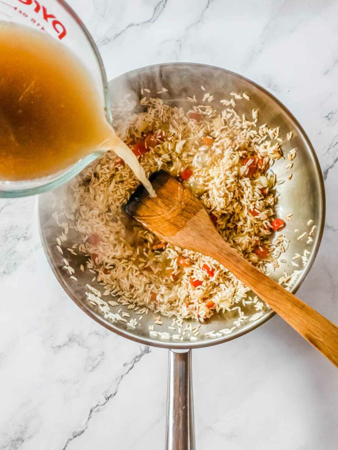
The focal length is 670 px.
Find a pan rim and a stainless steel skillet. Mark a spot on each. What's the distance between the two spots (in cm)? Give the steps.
Pan rim: pixel (248, 325), depth ≈ 68.0 cm
Stainless steel skillet: pixel (289, 201), depth ≈ 73.1 cm
Difference in the image plane ≈ 13.9 cm
Depth difference = 73.1 - 68.0 = 5.1 cm
Straight-line distance = sqrt(difference in the image plane^2 + depth difference^2) = sqrt(13.9^2 + 5.1^2) = 14.8 cm
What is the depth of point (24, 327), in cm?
78.3
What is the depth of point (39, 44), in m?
0.61
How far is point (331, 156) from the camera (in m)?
0.77
